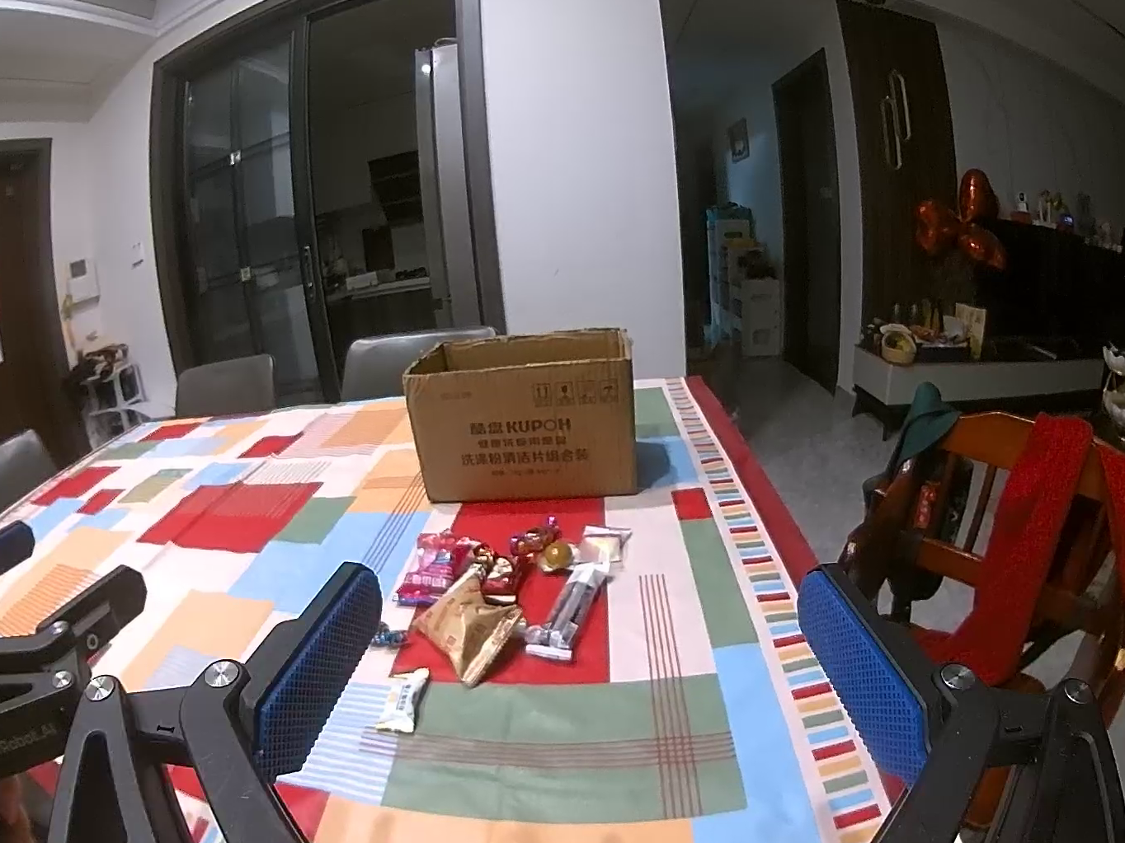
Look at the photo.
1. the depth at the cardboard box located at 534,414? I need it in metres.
0.505
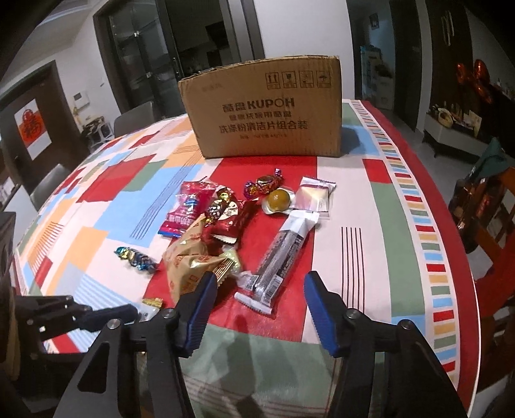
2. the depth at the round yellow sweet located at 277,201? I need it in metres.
0.214
